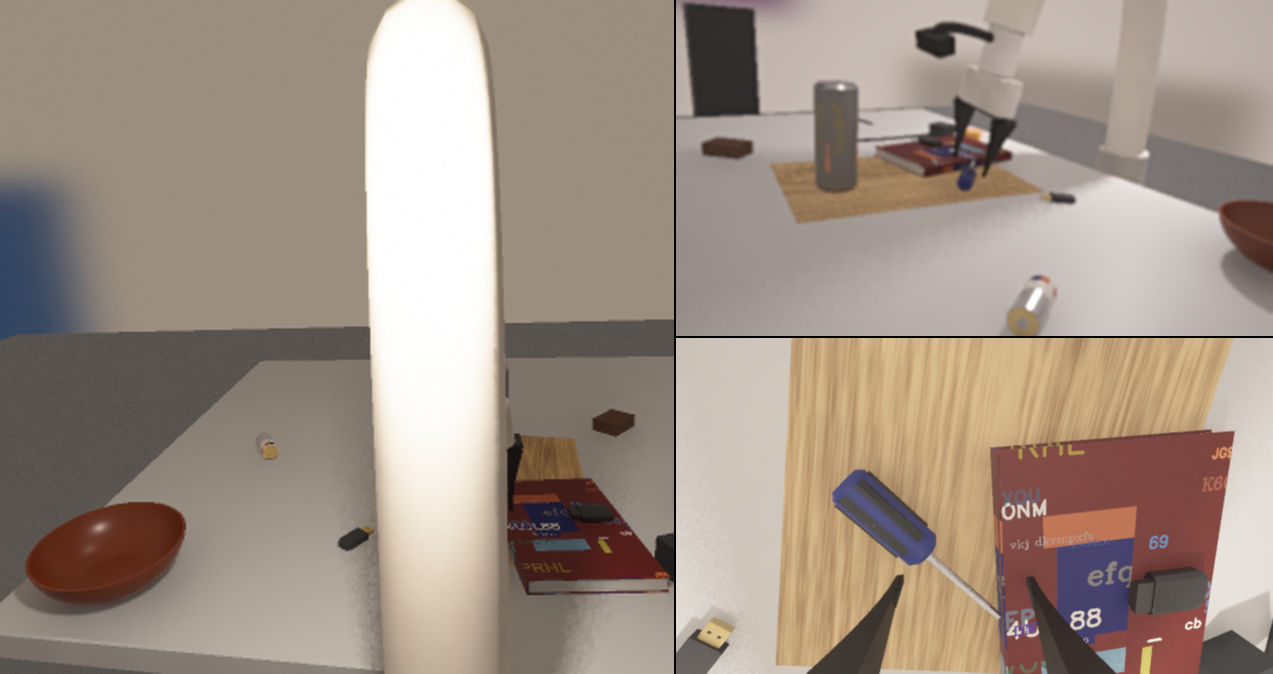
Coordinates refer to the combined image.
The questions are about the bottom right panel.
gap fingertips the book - 8.1cm.
